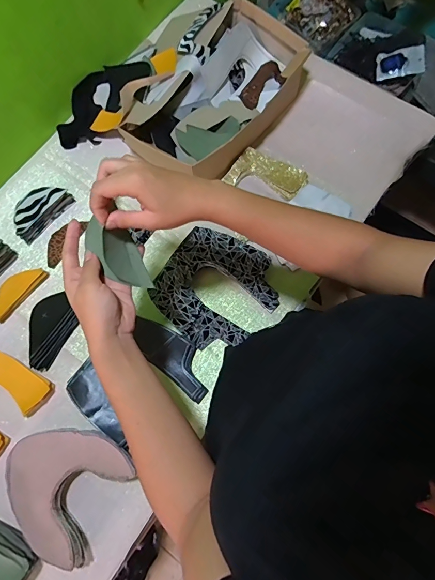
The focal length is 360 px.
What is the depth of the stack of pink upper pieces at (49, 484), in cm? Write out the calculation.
Edge pixels: (71, 428), (71, 570)
Physical span ≈ 21.0 cm
Apparent span = 570 − 428 = 142 px
Depth = focal length × physical span ÷ apparent span = 360 × 21.0 ÷ 142 = 53.2 cm
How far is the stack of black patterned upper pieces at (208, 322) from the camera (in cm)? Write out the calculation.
Edge pixels: (182, 335), (264, 253)
Physical span ≈ 19.9 cm
Apparent span = √((264 − 182)² + (335 − 253)²) = 116 px
Depth = focal length × physical span ÷ apparent span = 360 × 19.9 ÷ 116 = 61.8 cm
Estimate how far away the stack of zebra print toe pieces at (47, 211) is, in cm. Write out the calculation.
Edge pixels: (16, 235), (65, 189)
Physical span ≈ 12.2 cm
Apparent span = √((65 − 16)² + (235 − 189)²) = 67 px
Depth = focal length × physical span ÷ apparent span = 360 × 12.2 ÷ 67 = 65.6 cm
